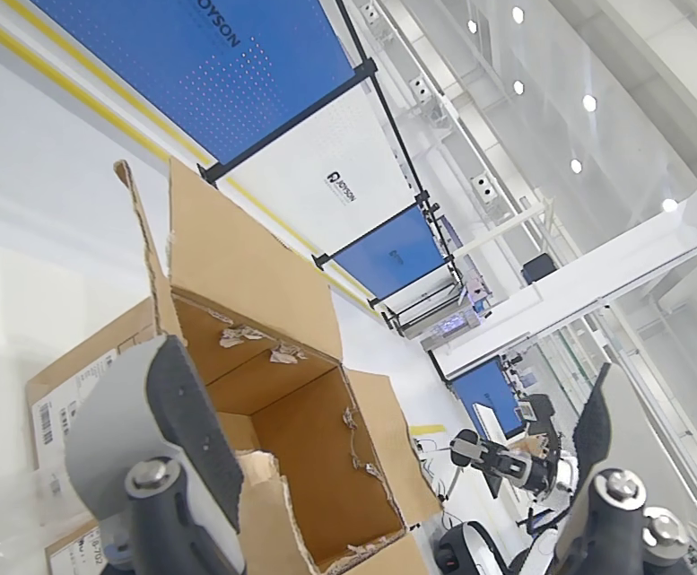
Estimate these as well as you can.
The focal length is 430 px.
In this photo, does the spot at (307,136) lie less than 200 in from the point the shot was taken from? Yep
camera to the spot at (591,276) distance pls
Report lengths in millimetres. 5475 mm
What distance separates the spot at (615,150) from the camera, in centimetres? 610.0 cm
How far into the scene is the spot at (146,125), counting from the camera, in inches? 90.2 in
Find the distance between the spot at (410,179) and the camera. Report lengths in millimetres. 3436 mm
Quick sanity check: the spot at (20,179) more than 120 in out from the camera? Nope
